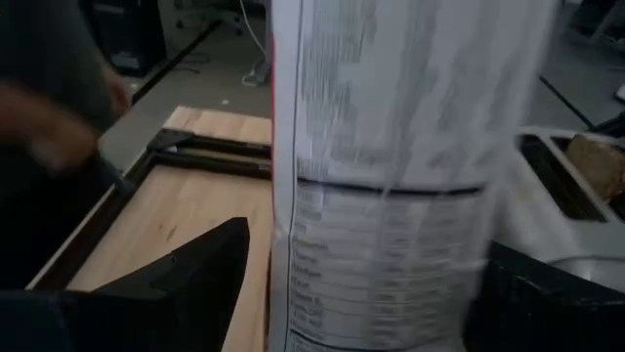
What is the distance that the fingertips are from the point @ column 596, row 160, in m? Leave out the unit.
0.372
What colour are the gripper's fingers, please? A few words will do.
Black
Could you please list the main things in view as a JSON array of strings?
["package with a printed nutrition label", "black gripper fingers", "wooden surface", "black metal frame", "person", "cable", "floor", "brown object"]
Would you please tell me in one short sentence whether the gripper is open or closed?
The gripper is open, with its two fingers apart.
